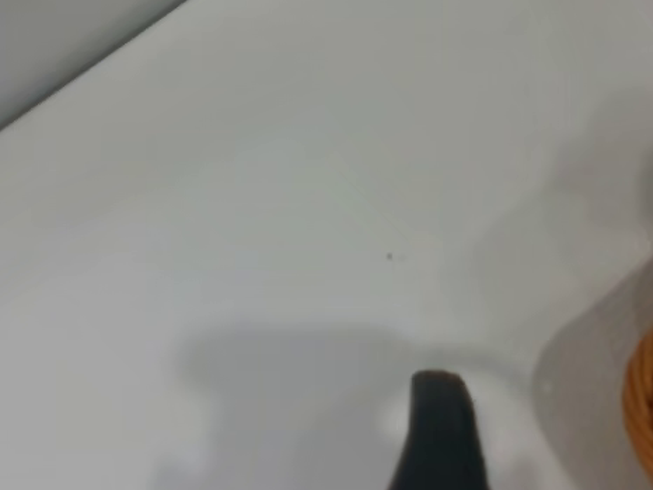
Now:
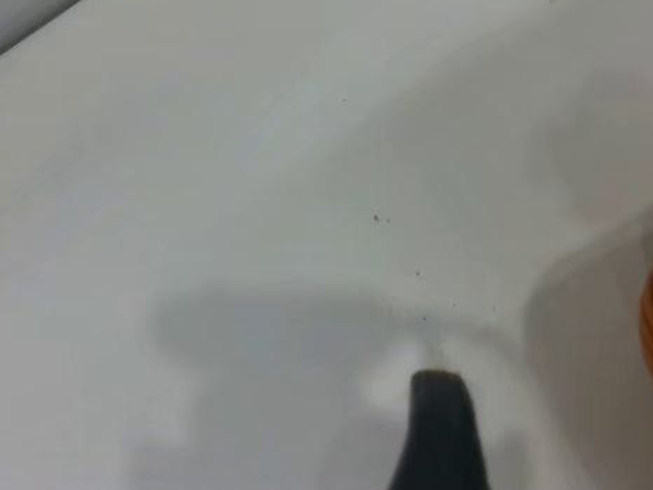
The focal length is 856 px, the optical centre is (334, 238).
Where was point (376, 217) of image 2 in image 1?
[387, 255]
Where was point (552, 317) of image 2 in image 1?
[558, 347]
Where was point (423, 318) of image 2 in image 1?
[434, 350]
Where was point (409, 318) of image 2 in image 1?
[421, 350]
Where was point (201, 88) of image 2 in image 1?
[221, 137]
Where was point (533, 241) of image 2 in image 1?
[537, 275]
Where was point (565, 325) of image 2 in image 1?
[570, 355]
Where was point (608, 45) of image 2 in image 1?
[606, 88]
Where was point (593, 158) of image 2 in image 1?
[593, 196]
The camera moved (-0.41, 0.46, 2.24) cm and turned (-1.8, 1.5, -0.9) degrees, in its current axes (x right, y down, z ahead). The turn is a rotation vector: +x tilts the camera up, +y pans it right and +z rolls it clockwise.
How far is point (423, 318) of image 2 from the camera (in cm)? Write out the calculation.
Match in image 1: (434, 350)
Lens distortion: small
Corrected for the turn = (434, 350) rotated by (1.8, -1.5, 0.9) degrees = (409, 324)
Shift in x = 409 − 423 = -14 px
Pixels from centre = 409 − 334 = 75 px
Depth = (focal length × move right − pixels from centre × move ahead) / shift = (856 × (-0.41) − 75 × 2.24) / (-14) = (-350.96 − 168) / (-14) = -518.96 / (-14) = 37.1 cm
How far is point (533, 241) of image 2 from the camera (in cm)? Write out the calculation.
Match in image 1: (537, 275)
Lens distortion: small
Corrected for the turn = (537, 275) rotated by (1.8, -1.5, 0.9) degrees = (513, 251)
Shift in x = 513 − 533 = -20 px
Pixels from centre = 513 − 334 = 179 px
Depth = (focal length × move right − pixels from centre × move ahead) / shift = (856 × (-0.41) − 179 × 2.24) / (-20) = (-350.96 − 400.96) / (-20) = -751.92 / (-20) = 37.6 cm
